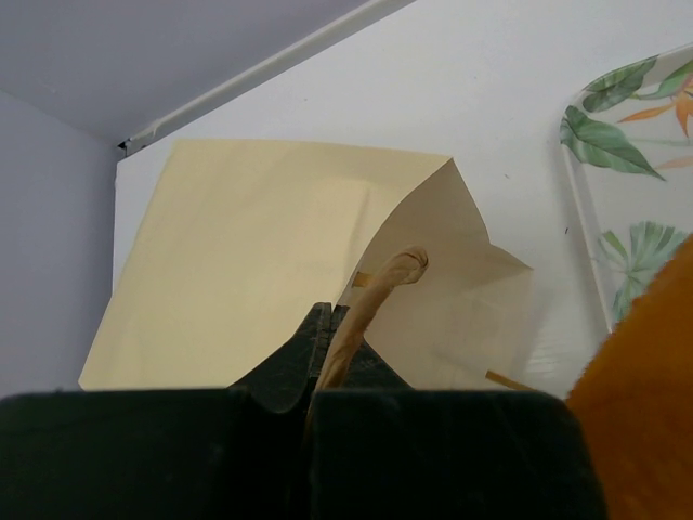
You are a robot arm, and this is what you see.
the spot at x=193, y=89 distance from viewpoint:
53cm.
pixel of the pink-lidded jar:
No pink-lidded jar in this image.
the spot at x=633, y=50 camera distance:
30cm.
